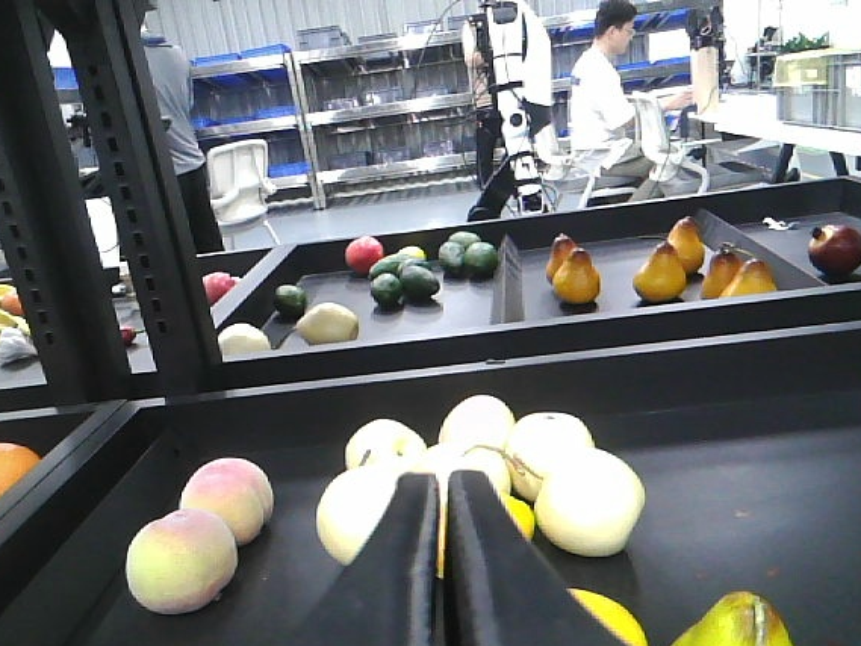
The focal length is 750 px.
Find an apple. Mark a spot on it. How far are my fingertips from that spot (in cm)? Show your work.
Where the fingertips would meet: at (438, 527), depth ≈ 12.0 cm
Apple: at (839, 248), depth ≈ 109.9 cm
Ahead = object depth − fingertip depth = 109.9 − 12.0 = 97.9 cm
Right of the fingertips ≈ 58.5 cm
Down from the fingertips ≈ -16.5 cm
Distance = √(ahead² + right² + down²) = √(97.9² + 58.5² + (-16.5)²) = 115.2 cm
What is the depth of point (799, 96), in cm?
239.1
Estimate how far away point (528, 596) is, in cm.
8.0
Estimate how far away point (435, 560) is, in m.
0.091
